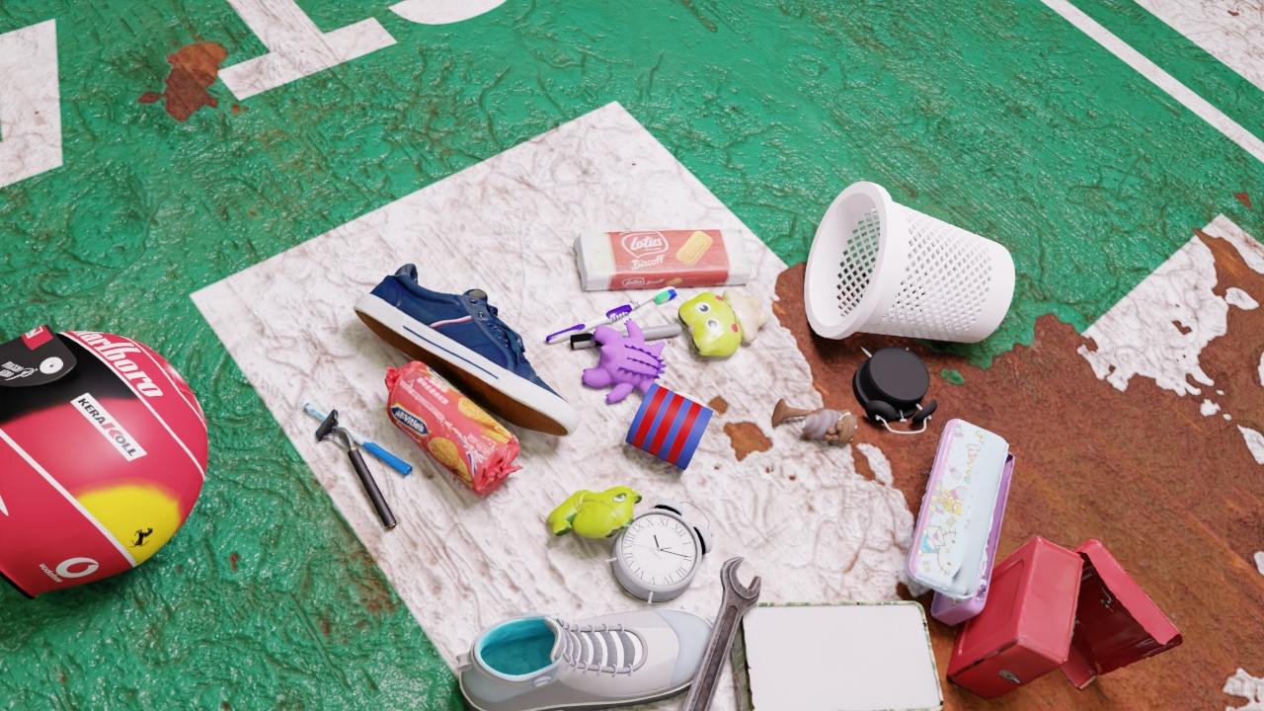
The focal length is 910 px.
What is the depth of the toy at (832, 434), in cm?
107.9
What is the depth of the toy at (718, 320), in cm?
113.6
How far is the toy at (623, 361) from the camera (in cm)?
107.0
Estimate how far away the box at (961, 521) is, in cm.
100.5
